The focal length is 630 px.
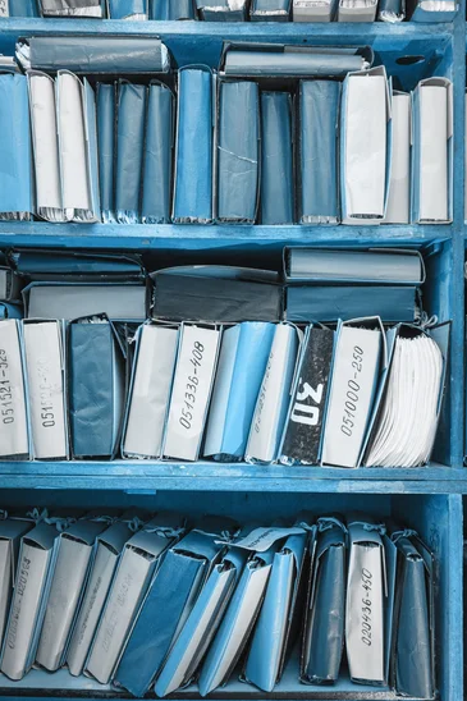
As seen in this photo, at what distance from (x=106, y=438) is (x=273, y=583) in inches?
16.0

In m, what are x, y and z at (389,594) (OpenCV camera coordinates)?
(0.29, 0.46, 1.19)

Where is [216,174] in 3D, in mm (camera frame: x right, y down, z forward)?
(-31, -323, 1157)

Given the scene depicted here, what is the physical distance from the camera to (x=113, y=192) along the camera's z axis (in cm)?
119

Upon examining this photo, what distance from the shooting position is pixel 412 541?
1.30 m

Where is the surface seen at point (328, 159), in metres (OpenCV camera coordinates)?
(0.17, -0.35, 1.16)

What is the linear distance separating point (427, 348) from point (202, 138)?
0.56 m

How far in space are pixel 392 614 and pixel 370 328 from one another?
1.76ft

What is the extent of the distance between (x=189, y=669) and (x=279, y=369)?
1.97ft

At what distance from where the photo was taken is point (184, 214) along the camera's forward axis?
1.16 meters

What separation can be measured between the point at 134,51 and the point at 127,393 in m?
0.63

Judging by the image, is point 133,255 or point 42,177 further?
point 133,255

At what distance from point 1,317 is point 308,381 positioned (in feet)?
2.02

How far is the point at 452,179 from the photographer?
3.81 feet

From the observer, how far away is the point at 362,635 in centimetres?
118

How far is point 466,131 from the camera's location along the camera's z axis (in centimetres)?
119

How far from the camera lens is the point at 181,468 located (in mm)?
1173

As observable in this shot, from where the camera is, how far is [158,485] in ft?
3.85

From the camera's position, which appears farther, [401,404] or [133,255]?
[133,255]

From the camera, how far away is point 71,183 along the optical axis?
3.70 feet
